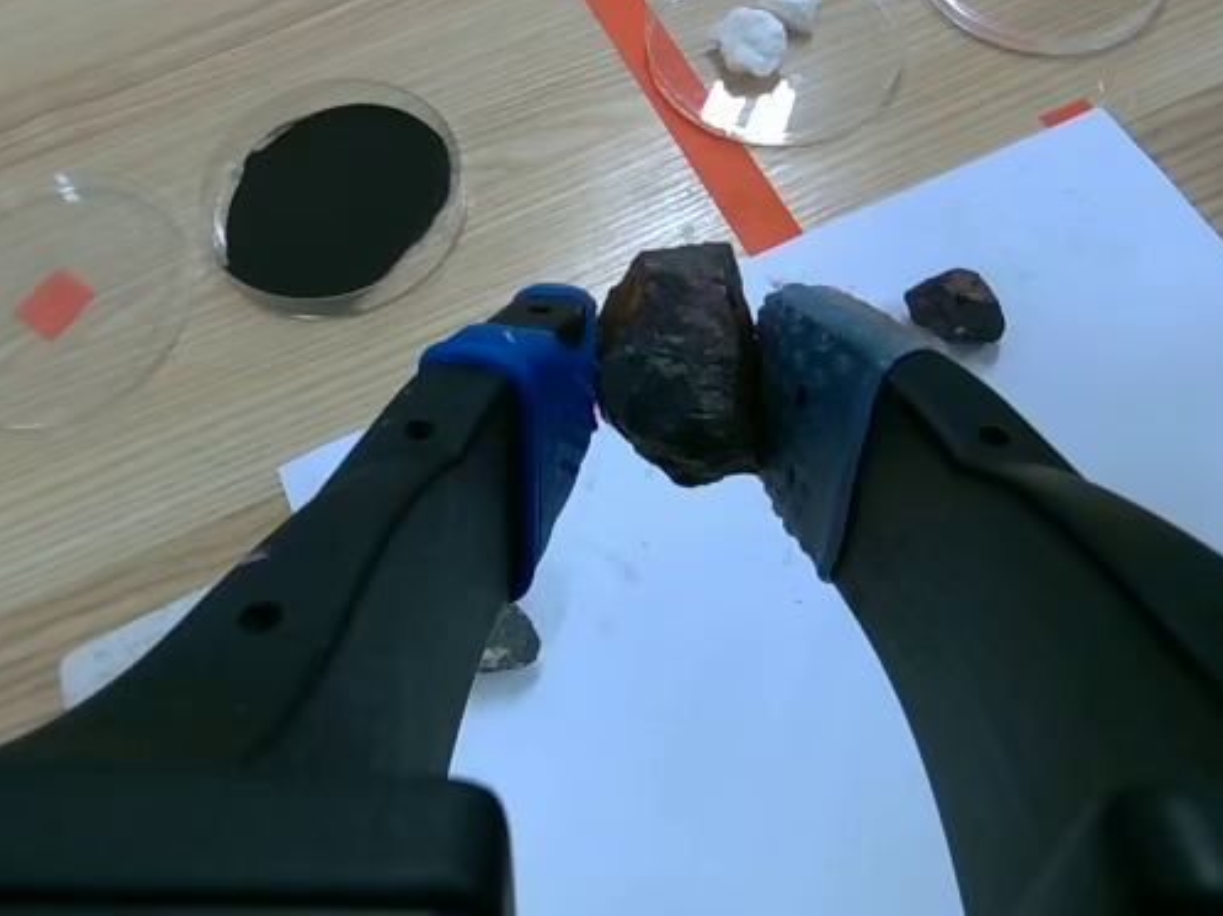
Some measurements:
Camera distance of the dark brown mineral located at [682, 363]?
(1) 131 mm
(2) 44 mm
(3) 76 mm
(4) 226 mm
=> 1
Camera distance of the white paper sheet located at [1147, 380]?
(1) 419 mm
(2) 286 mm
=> 2
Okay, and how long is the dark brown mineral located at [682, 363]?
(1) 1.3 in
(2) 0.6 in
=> 1
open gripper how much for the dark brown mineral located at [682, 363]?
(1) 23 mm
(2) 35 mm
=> 1
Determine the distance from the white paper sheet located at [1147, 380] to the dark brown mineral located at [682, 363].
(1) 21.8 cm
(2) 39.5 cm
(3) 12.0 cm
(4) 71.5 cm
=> 1
